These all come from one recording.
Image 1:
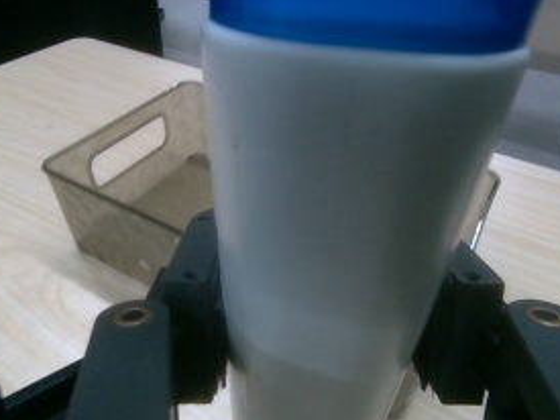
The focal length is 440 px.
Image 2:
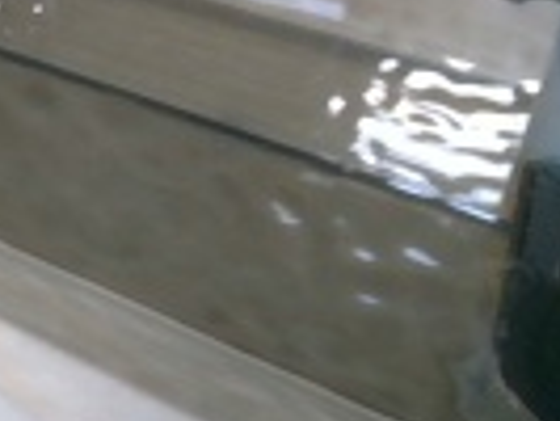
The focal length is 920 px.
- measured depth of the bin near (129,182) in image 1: 36.2 cm
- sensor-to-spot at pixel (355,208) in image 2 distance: 19.5 cm
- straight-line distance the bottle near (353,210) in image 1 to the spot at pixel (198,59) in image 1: 222.5 cm
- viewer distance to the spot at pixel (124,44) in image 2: 34.4 cm
